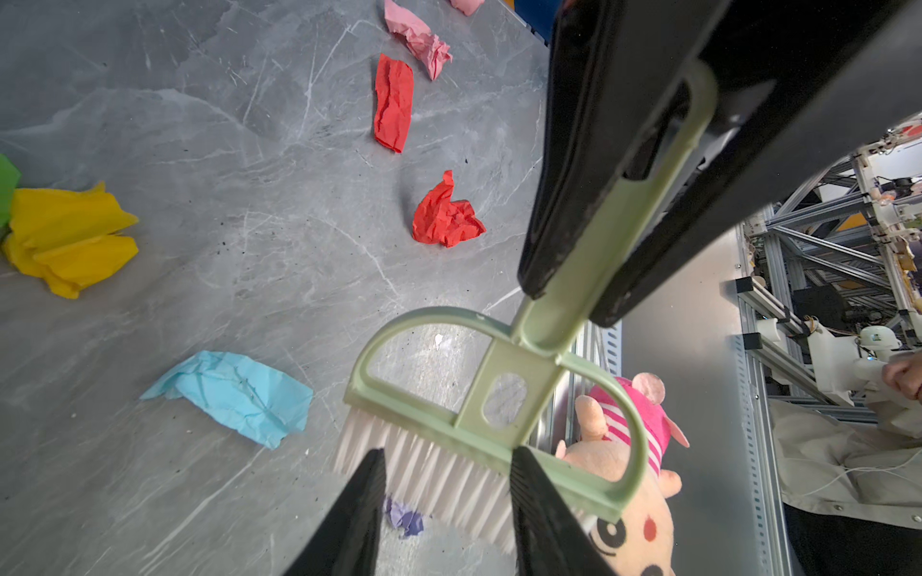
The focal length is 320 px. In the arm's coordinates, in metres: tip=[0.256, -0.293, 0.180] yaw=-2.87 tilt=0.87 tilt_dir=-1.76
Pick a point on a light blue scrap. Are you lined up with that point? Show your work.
Light blue scrap: pixel (234, 394)
Where the gripper would land if lowered straight down: (409, 451)
Offset right in the image ≈ -0.064 m
Offset up in the image ≈ 0.017 m
Image right, in the arm's axes = (cos(yaw), sin(yaw)) = (cos(-2.87), sin(-2.87)) = (-0.963, -0.268)
Image up, in the arm's axes = (-sin(yaw), cos(yaw)) = (0.268, -0.963)
Move = offset right × image right + offset up × image up = -0.064 × (-0.963, -0.268) + 0.017 × (0.268, -0.963) = (0.066, 0.001) m
Goal = tip + move = (0.256, -0.293) + (0.066, 0.001) = (0.322, -0.292) m
Distance to move = √(0.066² + 0.001²) = 0.066 m
Lined up (within 0.02 m)? 0.066 ≥ 0.02, so no
